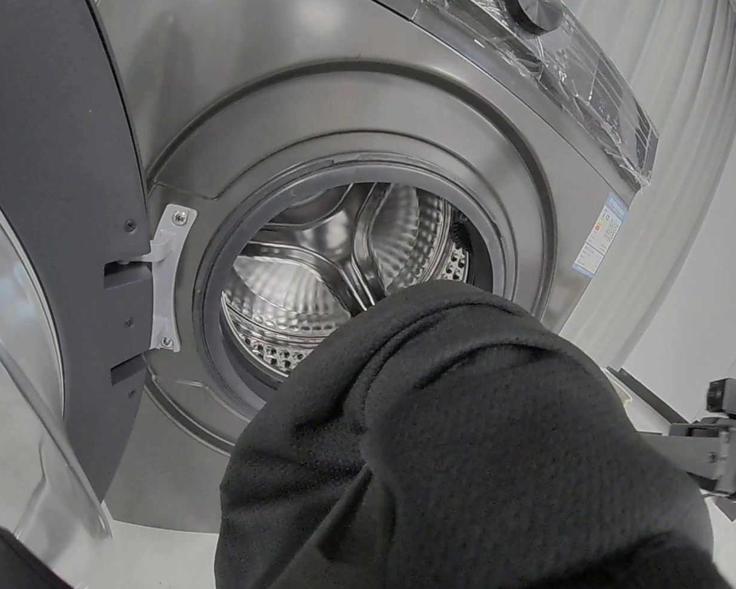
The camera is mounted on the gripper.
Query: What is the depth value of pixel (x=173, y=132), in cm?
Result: 18 cm.
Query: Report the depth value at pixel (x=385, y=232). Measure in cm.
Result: 59 cm.
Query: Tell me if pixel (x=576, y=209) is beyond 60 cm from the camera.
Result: No.
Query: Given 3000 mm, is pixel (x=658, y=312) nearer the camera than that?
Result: Yes.
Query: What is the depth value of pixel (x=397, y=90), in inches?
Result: 8 in.
